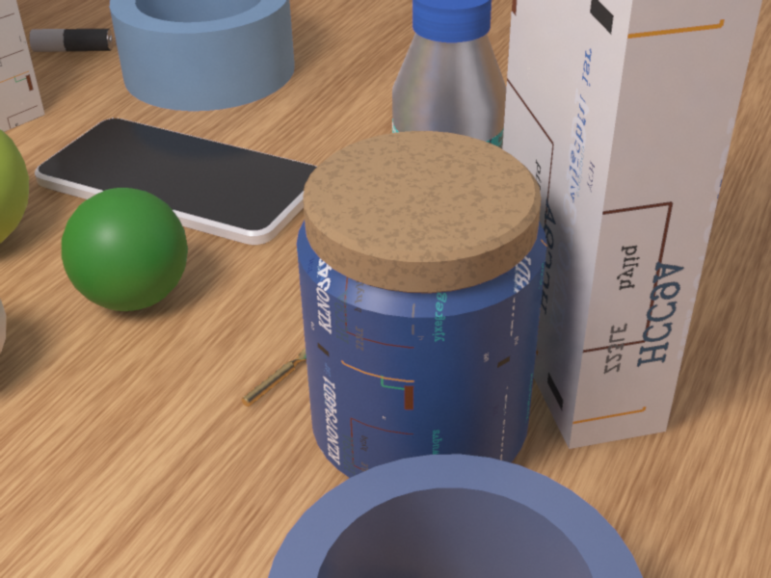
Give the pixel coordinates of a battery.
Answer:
[70,39]

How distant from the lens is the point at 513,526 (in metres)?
0.300

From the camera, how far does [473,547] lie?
1.028 feet

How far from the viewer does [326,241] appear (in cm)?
30.3

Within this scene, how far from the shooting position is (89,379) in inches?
16.03

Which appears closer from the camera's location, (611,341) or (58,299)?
(611,341)

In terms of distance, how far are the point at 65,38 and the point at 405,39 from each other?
0.218 metres

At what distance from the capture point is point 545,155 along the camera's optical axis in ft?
1.148

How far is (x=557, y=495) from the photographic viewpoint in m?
0.294

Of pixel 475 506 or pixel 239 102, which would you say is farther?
pixel 239 102

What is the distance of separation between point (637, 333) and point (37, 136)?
0.373 metres

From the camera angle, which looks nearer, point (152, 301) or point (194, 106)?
point (152, 301)

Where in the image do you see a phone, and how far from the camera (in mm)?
[184, 177], 512 mm

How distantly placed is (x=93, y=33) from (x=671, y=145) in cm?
45.5

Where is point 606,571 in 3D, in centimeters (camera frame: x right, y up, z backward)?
(6.0, -7.7, -27.3)

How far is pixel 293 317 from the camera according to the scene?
436mm

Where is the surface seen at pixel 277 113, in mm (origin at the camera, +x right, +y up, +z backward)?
(-63, 102, -582)

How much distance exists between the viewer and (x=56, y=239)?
1.592 feet

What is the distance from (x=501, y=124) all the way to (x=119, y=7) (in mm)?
291
